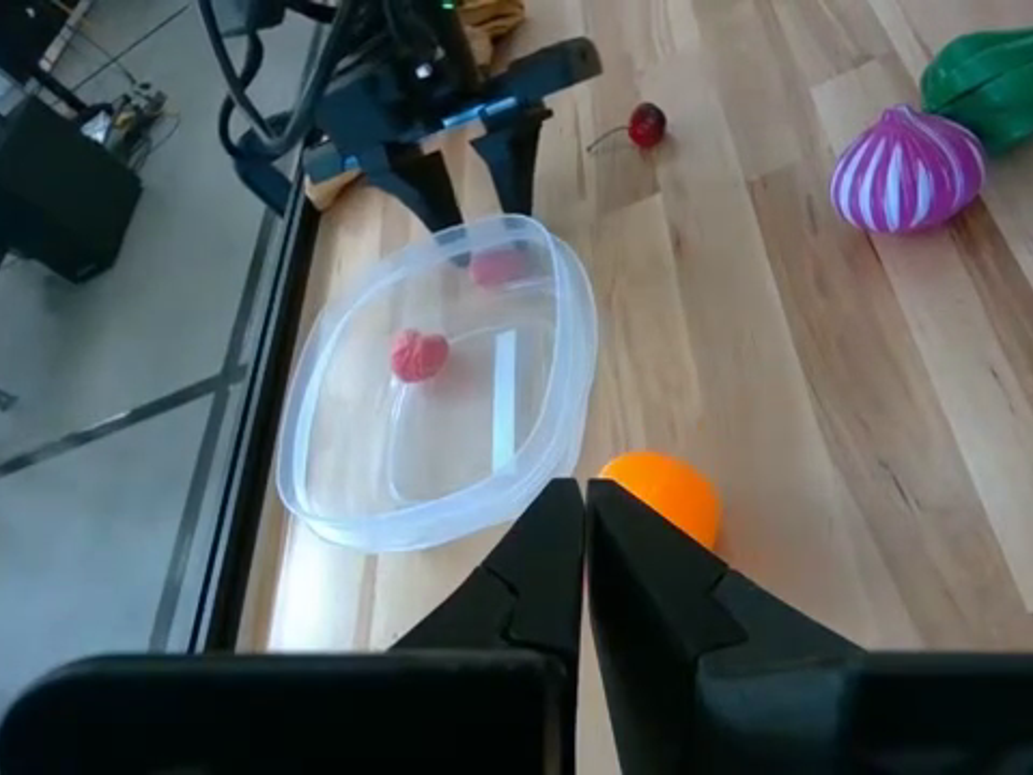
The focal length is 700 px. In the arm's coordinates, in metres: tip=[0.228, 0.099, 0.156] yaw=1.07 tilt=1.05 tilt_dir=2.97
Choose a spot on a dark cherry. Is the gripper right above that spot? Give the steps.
Dark cherry: pixel (648, 125)
Where the gripper would land: (822, 707)
Offset right in the image ≈ -0.018 m
Offset up in the image ≈ 0.303 m
Image right, in the arm's axes = (cos(yaw), sin(yaw)) = (cos(1.07), sin(1.07)) = (0.480, 0.877)
Image up, in the arm's axes = (-sin(yaw), cos(yaw)) = (-0.877, 0.480)
Move = offset right × image right + offset up × image up = -0.018 × (0.480, 0.877) + 0.303 × (-0.877, 0.480) = (-0.274, 0.130) m
New position = tip + move = (0.228, 0.099) + (-0.274, 0.130) = (-0.046, 0.229) m
Distance to move = √((-0.274)² + 0.130²) = 0.303 m
Lined up (within 0.02 m)? 0.303 ≥ 0.02, so no
